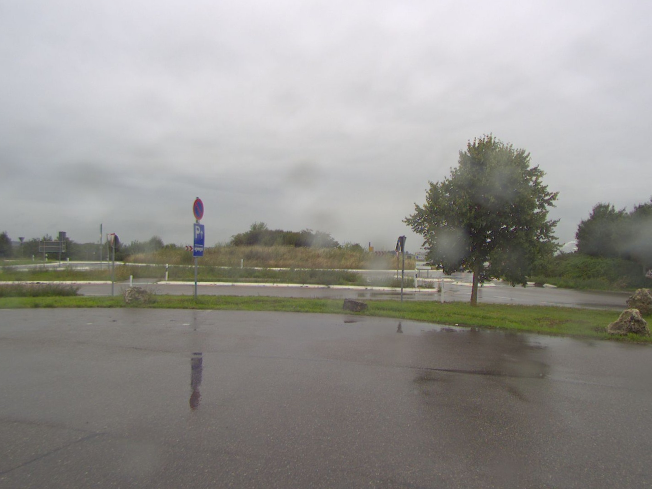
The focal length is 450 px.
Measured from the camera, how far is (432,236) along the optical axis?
16.6m

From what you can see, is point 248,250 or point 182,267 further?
point 248,250

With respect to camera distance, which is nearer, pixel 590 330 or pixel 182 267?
pixel 590 330

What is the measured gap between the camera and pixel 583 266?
1502 inches

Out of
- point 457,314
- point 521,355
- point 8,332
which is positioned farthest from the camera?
point 521,355

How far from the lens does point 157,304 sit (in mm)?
11255

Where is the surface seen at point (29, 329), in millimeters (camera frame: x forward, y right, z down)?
(7417, -5045, 1399)

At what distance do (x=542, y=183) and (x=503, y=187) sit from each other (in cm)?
219

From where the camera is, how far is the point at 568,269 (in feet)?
127

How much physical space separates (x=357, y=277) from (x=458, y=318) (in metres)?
18.8

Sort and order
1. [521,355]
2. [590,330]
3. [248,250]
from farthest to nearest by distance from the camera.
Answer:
[248,250]
[521,355]
[590,330]

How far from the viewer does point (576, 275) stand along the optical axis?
3422 centimetres

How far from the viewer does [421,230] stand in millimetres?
16432

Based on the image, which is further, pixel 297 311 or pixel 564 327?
pixel 297 311

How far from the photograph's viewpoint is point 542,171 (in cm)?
1604

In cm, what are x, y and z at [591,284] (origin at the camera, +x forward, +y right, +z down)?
(3270, 1895, 279)

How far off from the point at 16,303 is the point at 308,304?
707 cm

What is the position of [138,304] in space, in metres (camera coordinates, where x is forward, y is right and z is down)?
(11.03, -4.71, 1.45)

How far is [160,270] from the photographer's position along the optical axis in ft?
110

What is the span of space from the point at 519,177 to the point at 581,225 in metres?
28.8

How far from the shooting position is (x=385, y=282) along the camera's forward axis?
2901cm

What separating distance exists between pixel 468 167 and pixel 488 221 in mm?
1932

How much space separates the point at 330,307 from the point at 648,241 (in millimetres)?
30779
